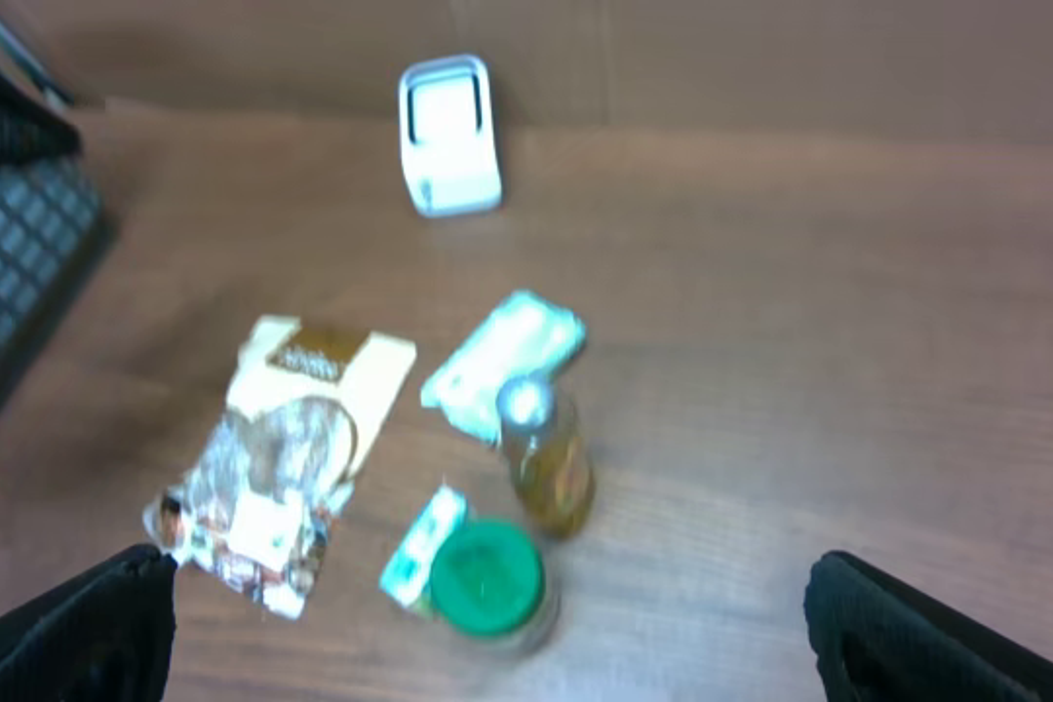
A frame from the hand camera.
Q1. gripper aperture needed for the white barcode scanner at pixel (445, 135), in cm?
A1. around 9.4 cm

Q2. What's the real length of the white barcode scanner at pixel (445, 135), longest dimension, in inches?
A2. around 6.0 in

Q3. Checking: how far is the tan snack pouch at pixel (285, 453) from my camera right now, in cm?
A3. around 49.8 cm

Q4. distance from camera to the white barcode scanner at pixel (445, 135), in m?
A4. around 0.595 m

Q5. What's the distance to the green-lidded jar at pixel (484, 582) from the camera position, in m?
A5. around 0.361 m

